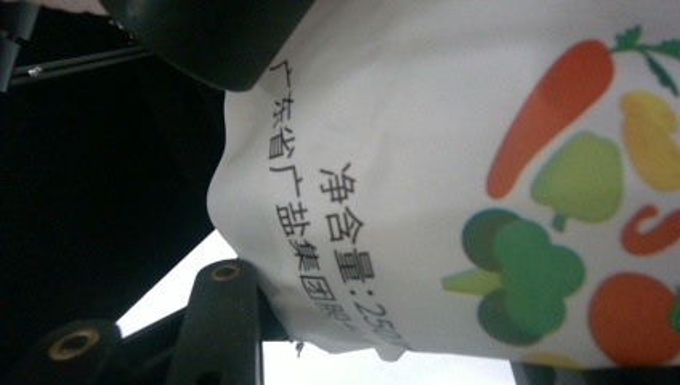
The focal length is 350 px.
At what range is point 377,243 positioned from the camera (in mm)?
63

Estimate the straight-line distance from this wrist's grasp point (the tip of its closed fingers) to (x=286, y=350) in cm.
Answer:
18.4

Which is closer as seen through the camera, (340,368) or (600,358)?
(600,358)

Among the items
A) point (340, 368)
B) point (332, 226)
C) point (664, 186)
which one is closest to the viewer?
point (664, 186)

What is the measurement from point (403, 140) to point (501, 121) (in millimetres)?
15

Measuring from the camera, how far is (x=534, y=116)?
1.99 inches

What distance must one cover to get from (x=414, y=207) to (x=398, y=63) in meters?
0.03

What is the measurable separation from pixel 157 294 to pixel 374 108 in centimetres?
40.6

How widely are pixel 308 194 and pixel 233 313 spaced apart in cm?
3.0

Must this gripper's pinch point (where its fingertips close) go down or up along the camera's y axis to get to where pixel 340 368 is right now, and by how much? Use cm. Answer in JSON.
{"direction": "down", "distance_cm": 10.9}

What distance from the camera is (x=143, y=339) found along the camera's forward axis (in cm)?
7.4

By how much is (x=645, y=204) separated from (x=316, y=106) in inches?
2.18

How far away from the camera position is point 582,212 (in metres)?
0.05

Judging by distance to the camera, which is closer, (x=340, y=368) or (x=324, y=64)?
(x=324, y=64)

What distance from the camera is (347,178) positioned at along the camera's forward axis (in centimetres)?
6.5

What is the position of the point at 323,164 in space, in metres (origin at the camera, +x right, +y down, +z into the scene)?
(-0.003, -0.005, 0.068)

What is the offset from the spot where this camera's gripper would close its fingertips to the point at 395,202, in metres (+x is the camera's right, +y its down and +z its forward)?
(0.001, -0.005, -0.052)

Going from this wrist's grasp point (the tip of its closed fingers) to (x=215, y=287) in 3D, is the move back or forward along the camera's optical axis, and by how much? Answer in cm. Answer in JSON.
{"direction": "back", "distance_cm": 3.2}

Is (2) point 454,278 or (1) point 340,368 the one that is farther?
(1) point 340,368

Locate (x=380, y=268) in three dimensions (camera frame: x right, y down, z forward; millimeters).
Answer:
(8, 14, 64)

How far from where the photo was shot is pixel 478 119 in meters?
0.05

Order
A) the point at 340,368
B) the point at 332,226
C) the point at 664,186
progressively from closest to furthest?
the point at 664,186, the point at 332,226, the point at 340,368

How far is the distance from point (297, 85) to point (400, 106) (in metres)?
0.03

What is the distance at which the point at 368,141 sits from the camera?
0.207ft

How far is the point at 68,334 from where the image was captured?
6.7 centimetres

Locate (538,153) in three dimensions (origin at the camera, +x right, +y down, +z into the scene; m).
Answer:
(0.029, -0.006, 0.051)

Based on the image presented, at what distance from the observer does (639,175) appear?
4.6 cm
